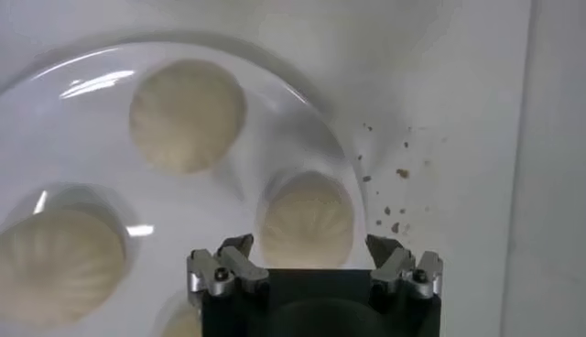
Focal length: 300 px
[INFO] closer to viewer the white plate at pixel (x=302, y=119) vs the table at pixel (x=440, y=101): the white plate
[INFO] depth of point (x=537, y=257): 32.6 cm
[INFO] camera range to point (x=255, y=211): 26.2 cm
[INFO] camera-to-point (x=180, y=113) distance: 23.0 cm
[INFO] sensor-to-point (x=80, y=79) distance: 20.9 cm
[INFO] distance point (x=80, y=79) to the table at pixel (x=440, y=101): 32.0 cm
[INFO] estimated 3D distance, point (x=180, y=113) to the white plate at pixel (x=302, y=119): 9.9 cm
